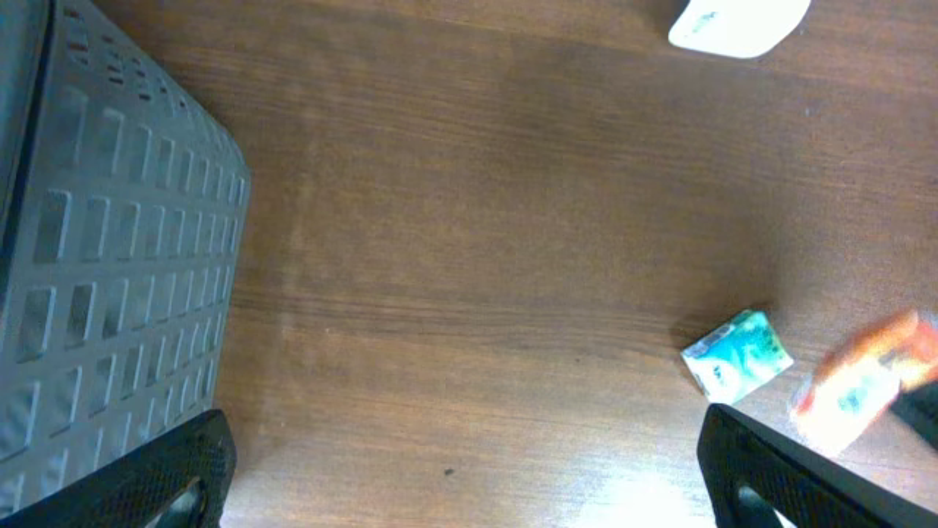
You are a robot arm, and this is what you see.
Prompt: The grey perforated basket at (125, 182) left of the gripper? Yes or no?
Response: Yes

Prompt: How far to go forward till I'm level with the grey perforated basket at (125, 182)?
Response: 137 mm

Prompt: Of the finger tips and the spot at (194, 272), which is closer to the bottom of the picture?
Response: The finger tips

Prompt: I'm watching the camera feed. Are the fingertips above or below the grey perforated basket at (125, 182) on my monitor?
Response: Below

